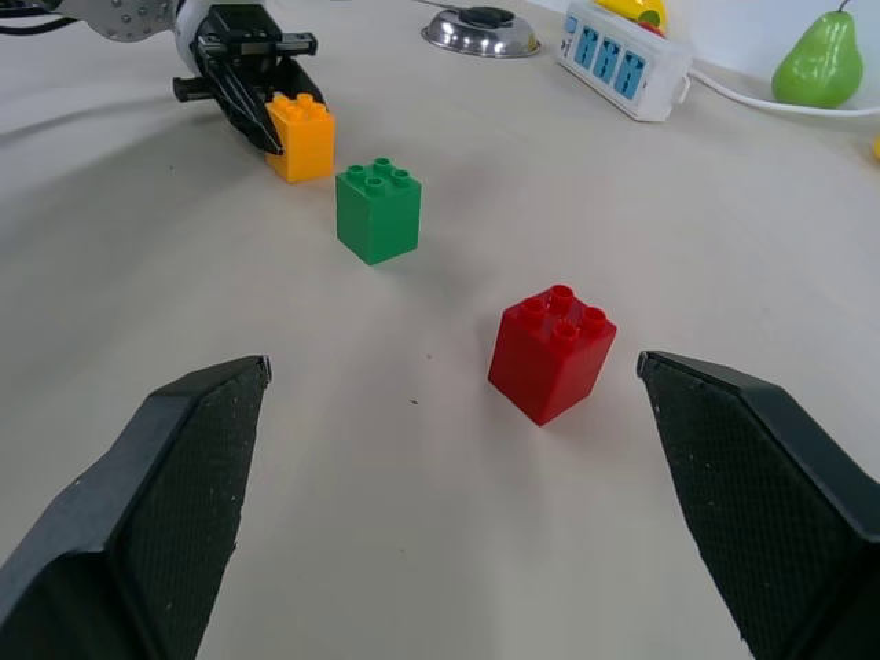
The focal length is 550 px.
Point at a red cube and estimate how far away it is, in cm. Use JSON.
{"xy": [550, 352], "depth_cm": 19.4}
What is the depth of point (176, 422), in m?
0.07
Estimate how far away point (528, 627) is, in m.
0.15
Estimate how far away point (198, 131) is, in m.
0.38
